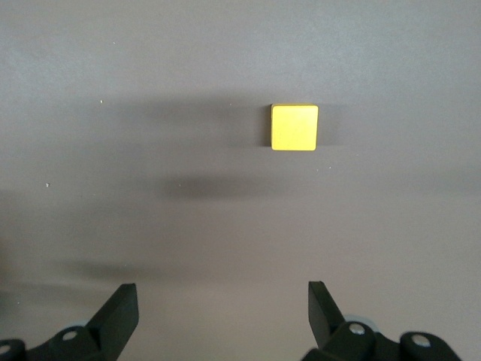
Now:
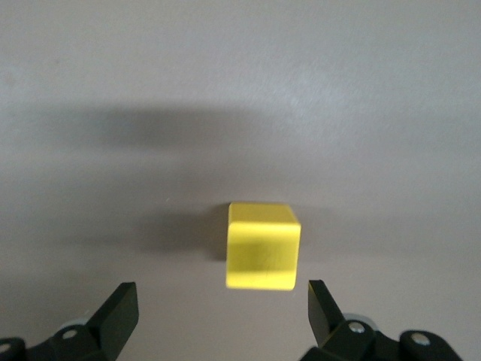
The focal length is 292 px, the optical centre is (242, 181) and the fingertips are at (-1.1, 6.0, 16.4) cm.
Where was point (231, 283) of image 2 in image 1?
[274, 148]
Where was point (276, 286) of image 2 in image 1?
[304, 148]
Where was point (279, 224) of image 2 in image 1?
[304, 106]
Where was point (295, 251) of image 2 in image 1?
[315, 123]
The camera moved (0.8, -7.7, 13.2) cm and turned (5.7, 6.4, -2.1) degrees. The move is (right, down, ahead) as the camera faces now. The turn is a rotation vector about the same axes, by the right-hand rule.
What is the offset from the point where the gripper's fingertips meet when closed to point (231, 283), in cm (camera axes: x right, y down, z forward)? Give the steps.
Same point in image 1: (274, 148)
Lens distortion: small
Corrected for the turn = (274, 148) rotated by (-5.7, -6.4, 2.1) degrees = (242, 178)
Shift in y = 178 - 283 = -105 px
Pixels from centre = 178 - 181 = -3 px
Depth = (focal length * move down - pixels from centre * move ahead) / shift = (292 * (-7.7) - (-3) * 13.2) / (-105) = (-2248.4 - (-39.6)) / (-105) = -2208.8 / (-105) = 21.0 cm
Right of the camera = (x - centre x) * depth / focal length = (231 - 242) * 21.0 / 292 = -0.8 cm
Down from the camera = (y - centre y) * depth / focal length = (283 - 181) * 21.0 / 292 = 7.3 cm
Offset = (right, down, depth) - fingertips = (-0.8, 7.3, 21.0) - (-1.1, 6.0, 16.4) = (0.3, 1.3, 4.6) cm
Between the fingers? no
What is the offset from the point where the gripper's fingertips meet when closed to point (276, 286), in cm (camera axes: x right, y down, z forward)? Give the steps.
Same point in image 1: (304, 148)
Lens distortion: small
Corrected for the turn = (304, 148) rotated by (-5.7, -6.4, 2.1) degrees = (271, 179)
Shift in y = 179 - 286 = -107 px
Pixels from centre = 179 - 181 = -2 px
Depth = (focal length * move down - pixels from centre * move ahead) / shift = (292 * (-7.7) - (-2) * 13.2) / (-107) = (-2248.4 - (-26.4)) / (-107) = -2222 / (-107) = 20.8 cm
Right of the camera = (x - centre x) * depth / focal length = (276 - 242) * 20.8 / 292 = 2.4 cm
Down from the camera = (y - centre y) * depth / focal length = (286 - 181) * 20.8 / 292 = 7.5 cm
Offset = (right, down, depth) - fingertips = (2.4, 7.5, 20.8) - (-1.1, 6.0, 16.4) = (3.5, 1.5, 4.4) cm
Between the fingers? no
